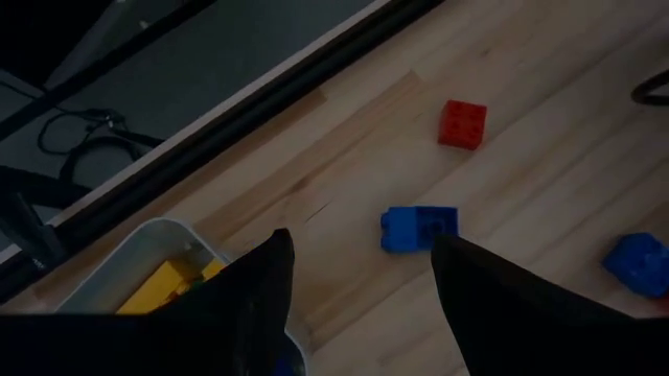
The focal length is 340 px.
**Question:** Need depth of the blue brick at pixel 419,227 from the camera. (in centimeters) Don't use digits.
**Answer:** twenty-four centimetres

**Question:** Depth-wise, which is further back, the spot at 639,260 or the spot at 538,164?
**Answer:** the spot at 538,164

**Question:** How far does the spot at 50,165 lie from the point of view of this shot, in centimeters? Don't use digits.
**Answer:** one hundred twenty-five centimetres

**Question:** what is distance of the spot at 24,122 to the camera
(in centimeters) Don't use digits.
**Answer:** one hundred thirty centimetres

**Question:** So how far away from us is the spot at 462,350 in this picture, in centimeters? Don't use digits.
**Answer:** nine centimetres

